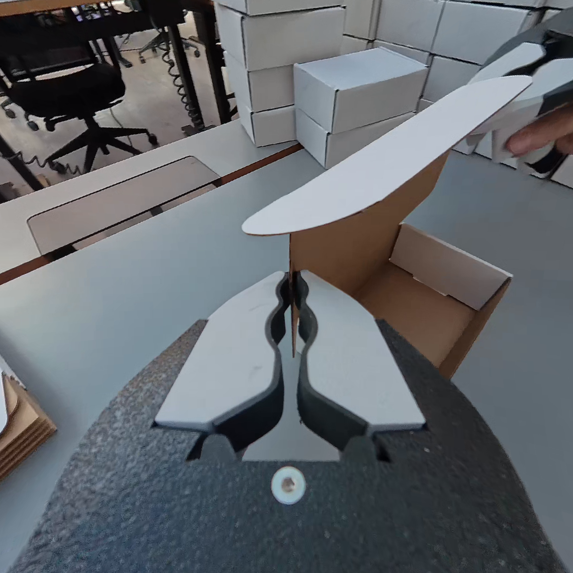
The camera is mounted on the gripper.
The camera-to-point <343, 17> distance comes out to 0.400 m.
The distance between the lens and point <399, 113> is 0.416 m.
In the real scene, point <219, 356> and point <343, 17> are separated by 0.521 m, point to point.
